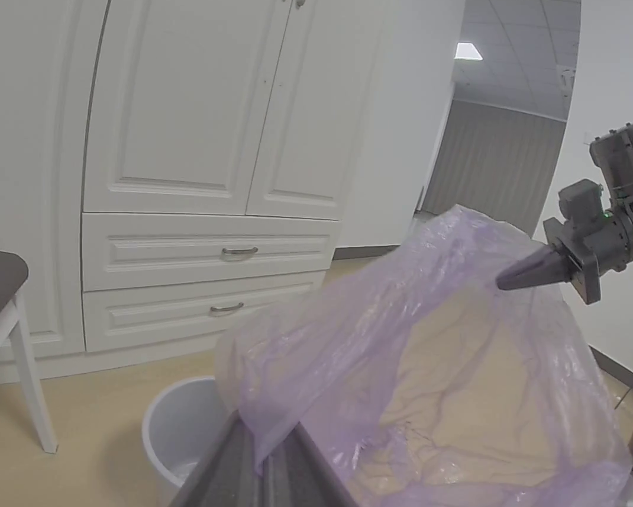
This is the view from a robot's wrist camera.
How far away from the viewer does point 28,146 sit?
14.7in
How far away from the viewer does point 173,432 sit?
18.0in
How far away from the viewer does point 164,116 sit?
21.1in
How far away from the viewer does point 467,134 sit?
231.9in
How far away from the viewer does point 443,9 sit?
75.1in
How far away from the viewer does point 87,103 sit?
16.6in
